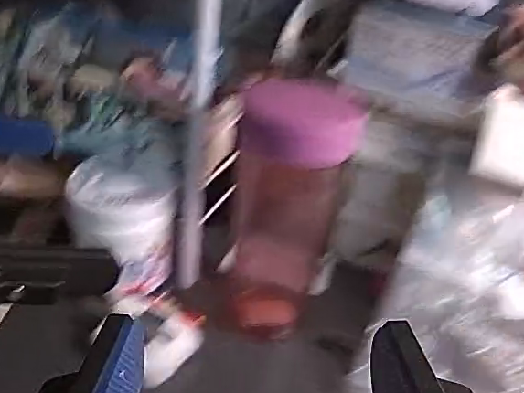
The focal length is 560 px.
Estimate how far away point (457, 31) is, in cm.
37.1
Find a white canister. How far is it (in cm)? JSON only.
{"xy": [121, 210], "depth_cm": 34.0}
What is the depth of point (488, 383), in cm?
32.9
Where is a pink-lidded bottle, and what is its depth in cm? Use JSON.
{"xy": [298, 128], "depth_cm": 29.3}
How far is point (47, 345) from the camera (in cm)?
35.3
